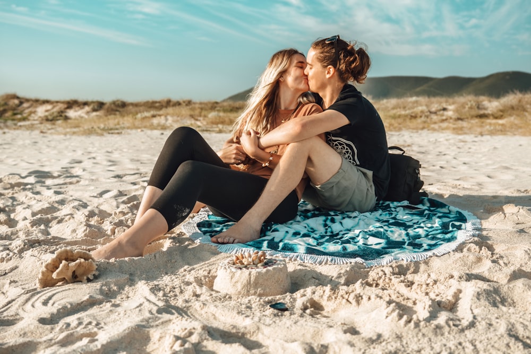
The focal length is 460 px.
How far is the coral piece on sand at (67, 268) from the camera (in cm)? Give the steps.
Endpoints: (38, 276), (97, 267)
True span ≈ 30.1 cm
Apparent span = sqrt((97 - 38)^2 + (276 - 267)^2) = 60 px
Distance = focal length * true span / apparent span = 460 * 30.1 / 60 = 230.8 cm
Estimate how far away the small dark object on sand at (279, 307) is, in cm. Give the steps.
Endpoints: (269, 304), (288, 309)
True span ≈ 8.6 cm
Apparent span = sqrt((288 - 269)^2 + (309 - 304)^2) = 20 px
Distance = focal length * true span / apparent span = 460 * 8.6 / 20 = 197.8 cm
